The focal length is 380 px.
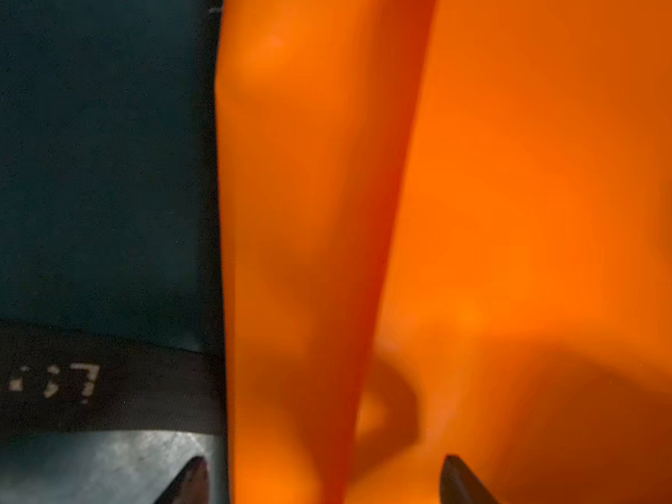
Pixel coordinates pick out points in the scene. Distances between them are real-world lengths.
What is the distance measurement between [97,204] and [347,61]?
2.89 inches

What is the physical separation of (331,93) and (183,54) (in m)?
0.046

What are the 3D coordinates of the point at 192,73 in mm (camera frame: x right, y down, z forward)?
(-41, -47, 108)

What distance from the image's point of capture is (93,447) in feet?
0.344

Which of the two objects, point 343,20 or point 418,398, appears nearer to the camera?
point 343,20

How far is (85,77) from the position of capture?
0.318ft

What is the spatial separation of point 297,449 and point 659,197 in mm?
115

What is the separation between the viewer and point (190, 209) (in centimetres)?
11.2

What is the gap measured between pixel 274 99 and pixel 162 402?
88 mm

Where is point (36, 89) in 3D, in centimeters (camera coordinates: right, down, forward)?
(-7.3, -3.7, 9.2)

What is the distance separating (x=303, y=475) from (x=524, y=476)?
0.069 m

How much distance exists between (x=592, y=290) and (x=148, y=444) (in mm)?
135

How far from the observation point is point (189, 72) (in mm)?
108

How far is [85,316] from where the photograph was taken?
101mm

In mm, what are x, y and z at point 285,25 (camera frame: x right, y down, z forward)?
(-12, -50, 92)

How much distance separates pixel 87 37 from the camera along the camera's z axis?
0.096 meters

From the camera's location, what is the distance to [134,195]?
10.5 centimetres

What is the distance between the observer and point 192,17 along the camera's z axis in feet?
0.351

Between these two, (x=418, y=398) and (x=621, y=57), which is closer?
(x=621, y=57)

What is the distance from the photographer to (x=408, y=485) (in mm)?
115
